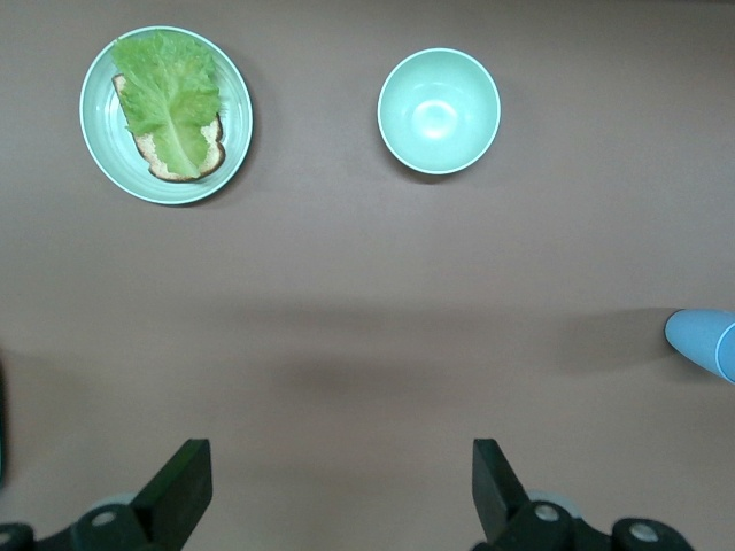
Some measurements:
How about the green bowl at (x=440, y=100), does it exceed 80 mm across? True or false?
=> True.
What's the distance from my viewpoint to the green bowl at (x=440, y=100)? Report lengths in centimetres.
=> 52.6 cm.
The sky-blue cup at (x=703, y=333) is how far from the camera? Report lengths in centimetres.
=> 48.8 cm.
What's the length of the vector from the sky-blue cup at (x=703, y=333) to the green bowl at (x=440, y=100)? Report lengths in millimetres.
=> 397 mm.
